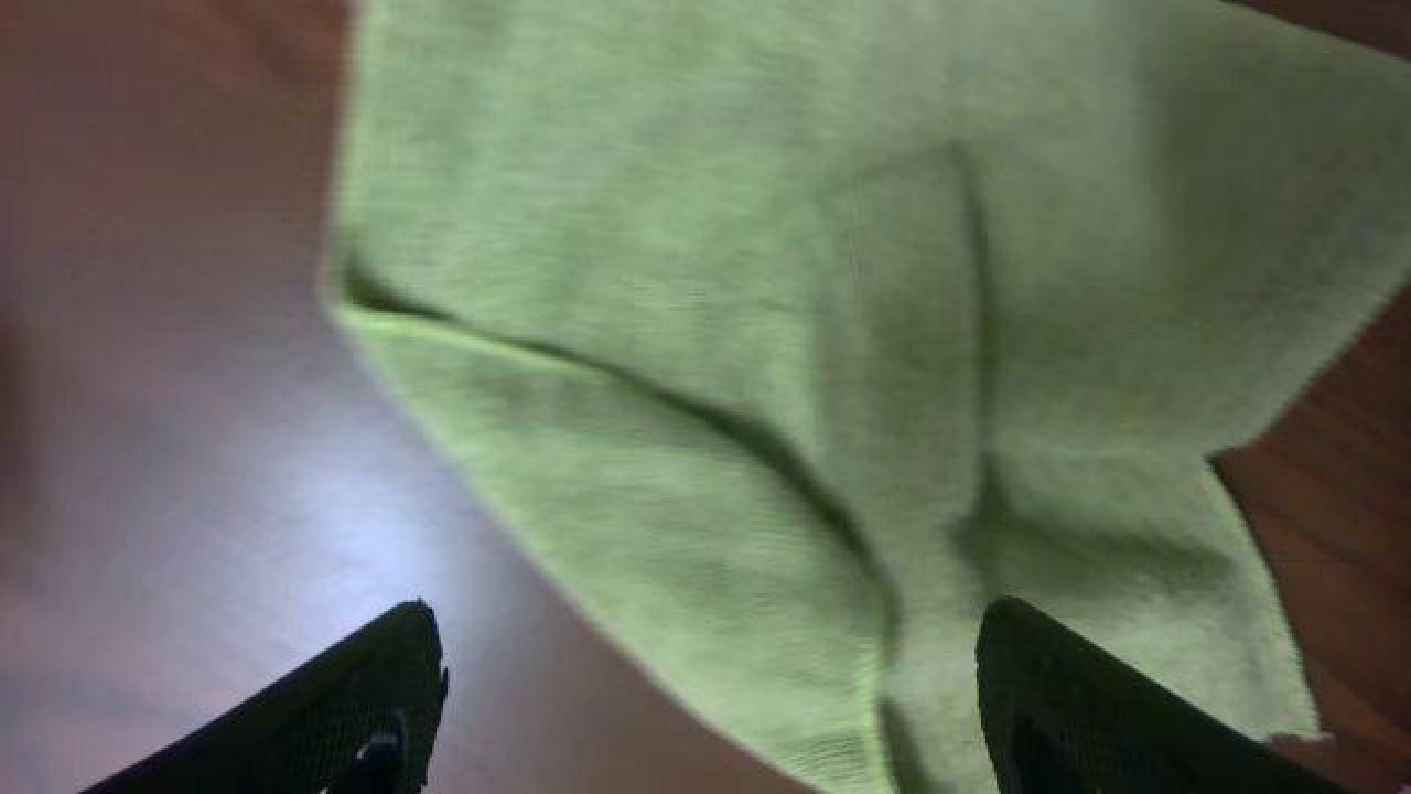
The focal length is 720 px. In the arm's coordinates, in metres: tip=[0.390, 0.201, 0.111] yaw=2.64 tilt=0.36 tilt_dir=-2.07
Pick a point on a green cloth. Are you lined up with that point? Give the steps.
Green cloth: at (834, 283)
Where the gripper would land: (700, 484)
Error right in the picture ≈ 0.038 m
Error up in the picture ≈ 0.059 m
Picture right, in the arm's axes = (cos(yaw), sin(yaw)) = (cos(2.64), sin(2.64)) = (-0.877, 0.481)
Picture up, in the arm's axes = (-sin(yaw), cos(yaw)) = (-0.481, -0.877)
Move = error right · picture right + error up · picture up = 0.038 · (-0.877, 0.481) + 0.059 · (-0.481, -0.877) = (-0.062, -0.033) m
New position = tip + move = (0.390, 0.201) + (-0.062, -0.033) = (0.328, 0.168) m
Distance to move = √((-0.062)² + (-0.033)²) = 0.070 m
Lined up (within 0.02 m)? 0.070 ≥ 0.02, so no
